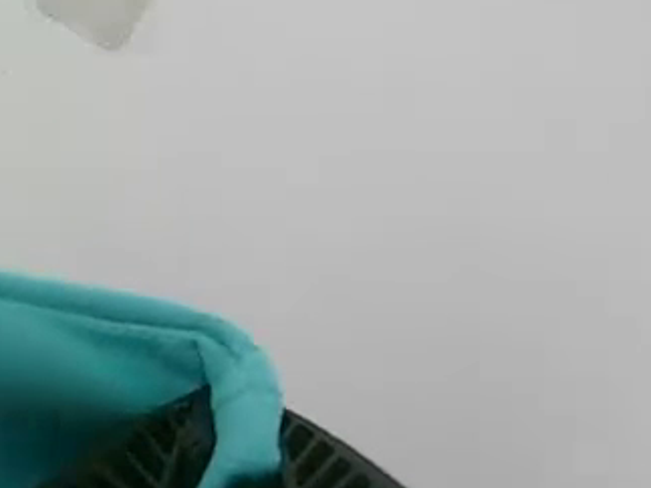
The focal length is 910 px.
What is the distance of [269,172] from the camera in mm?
562

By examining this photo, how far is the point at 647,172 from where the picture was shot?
59.0 centimetres

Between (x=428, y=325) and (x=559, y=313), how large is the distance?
0.295ft

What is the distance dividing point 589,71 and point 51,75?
32.4 centimetres

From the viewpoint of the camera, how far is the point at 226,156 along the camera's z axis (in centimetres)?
55.5

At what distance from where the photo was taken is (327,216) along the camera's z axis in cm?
57.5

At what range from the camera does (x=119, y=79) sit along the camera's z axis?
53.3cm

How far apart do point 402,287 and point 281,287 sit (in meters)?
0.080

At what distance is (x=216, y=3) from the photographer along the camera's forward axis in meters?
0.526

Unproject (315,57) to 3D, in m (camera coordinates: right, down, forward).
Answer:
(-0.006, -0.111, 0.543)

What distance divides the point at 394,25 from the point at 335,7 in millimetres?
37

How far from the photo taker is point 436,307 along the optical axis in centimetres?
60.4

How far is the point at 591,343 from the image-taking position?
62.7cm

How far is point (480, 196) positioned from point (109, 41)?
0.247 meters

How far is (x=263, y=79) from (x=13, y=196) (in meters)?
0.167

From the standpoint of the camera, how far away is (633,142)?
0.583m

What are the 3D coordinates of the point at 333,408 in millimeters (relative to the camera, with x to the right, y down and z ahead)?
(5, 112, 620)

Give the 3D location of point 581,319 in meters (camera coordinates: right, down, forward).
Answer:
(0.173, 0.051, 0.620)
